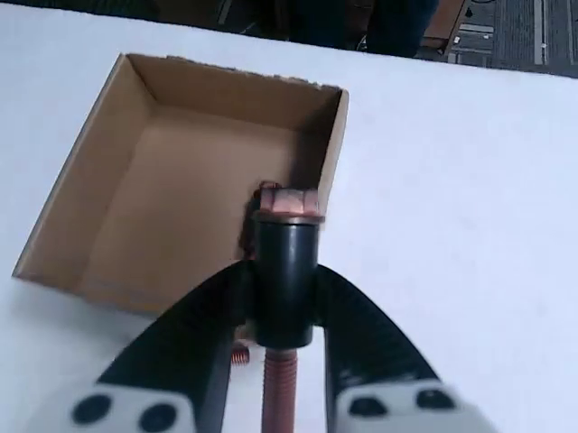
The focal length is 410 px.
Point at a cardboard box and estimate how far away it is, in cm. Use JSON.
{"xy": [181, 137], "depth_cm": 30.7}
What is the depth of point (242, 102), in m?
0.291
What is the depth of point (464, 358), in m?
0.243
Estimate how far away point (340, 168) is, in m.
0.294
